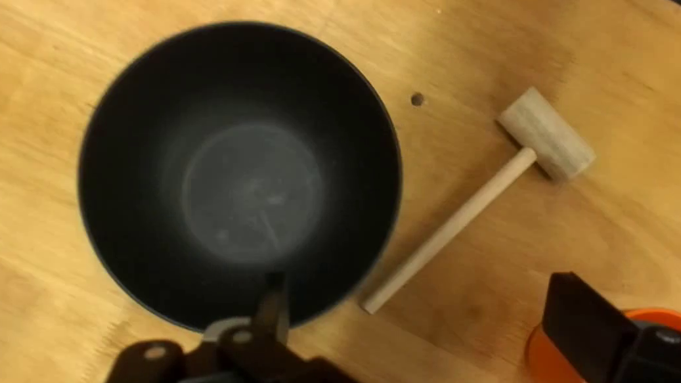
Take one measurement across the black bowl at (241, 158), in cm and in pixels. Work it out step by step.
Actual span ≈ 17.1 cm
Edges: (79, 184), (400, 164)
Span in the image = √((400 − 79)² + (184 − 164)²) = 322 px
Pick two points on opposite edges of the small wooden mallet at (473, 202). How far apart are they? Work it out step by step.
Actual span ≈ 17.4 cm
Edges: (363, 303), (564, 121)
Span in the image = √((564 − 363)² + (303 − 121)²) = 271 px
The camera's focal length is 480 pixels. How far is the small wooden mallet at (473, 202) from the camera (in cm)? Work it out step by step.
Depth = focal length × actual span / span in the image = 480 × 17.4 / 271 = 30.8 cm
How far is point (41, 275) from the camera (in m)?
0.31
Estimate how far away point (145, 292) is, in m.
0.26
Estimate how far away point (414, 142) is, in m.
0.33
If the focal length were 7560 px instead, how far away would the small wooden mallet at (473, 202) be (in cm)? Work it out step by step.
Depth = focal length × actual span / span in the image = 7560 × 17.4 / 271 = 485.4 cm
